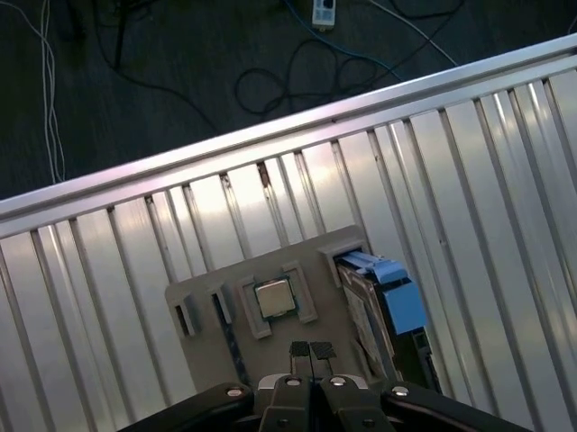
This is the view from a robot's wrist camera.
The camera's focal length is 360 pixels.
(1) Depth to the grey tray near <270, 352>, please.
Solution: 355 millimeters
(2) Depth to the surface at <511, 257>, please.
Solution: 374 millimeters
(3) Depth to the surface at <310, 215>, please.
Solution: 368 millimeters
